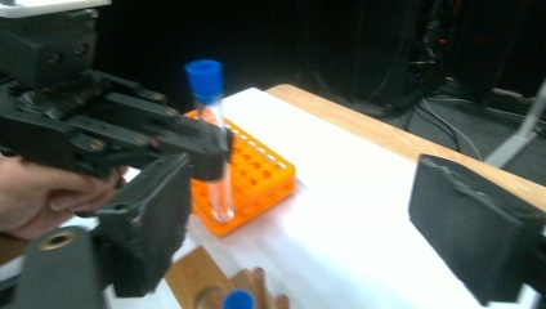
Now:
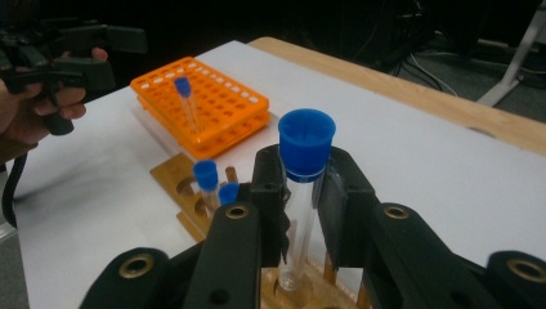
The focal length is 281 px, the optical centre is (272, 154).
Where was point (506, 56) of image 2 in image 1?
[520, 106]
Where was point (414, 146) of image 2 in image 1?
hidden
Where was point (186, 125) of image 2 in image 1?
[204, 194]
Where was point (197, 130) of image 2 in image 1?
[217, 203]
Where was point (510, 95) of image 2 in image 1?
[529, 148]
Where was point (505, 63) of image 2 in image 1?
[520, 114]
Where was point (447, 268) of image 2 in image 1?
on the gripper
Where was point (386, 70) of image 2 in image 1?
[398, 113]
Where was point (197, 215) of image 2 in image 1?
out of view
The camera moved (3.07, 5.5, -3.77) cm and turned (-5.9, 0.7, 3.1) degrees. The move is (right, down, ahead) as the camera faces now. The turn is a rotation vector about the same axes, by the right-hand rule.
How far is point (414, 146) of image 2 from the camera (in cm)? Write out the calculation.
Match in image 1: hidden, so can't triangulate
Depth by eye ~ 35.6 cm
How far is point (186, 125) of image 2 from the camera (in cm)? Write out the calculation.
Match in image 1: (204, 194)
Lens distortion: small
Without the rotation = (204, 194) rotated by (5.9, -0.7, -3.1) degrees = (203, 169)
Parallax in y = 169 - 125 = 44 px
Pixels from centre = 169 - 154 = 15 px
Depth = (focal length * move down - pixels from centre * move ahead) / parallax = (281 * 5.5 - 15 * (-3.77)) / 44 = (1545.5 - (-56.55)) / 44 = 1602.05 / 44 = 36.4 cm
